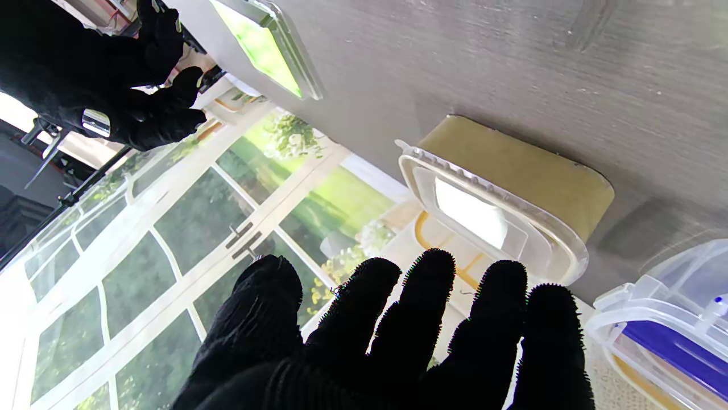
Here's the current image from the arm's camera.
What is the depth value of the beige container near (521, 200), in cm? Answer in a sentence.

From the lens, the beige container near (521, 200) is about 21.1 cm away.

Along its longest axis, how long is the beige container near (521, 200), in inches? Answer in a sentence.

The longest side of the beige container near (521, 200) is approximately 6.0 in.

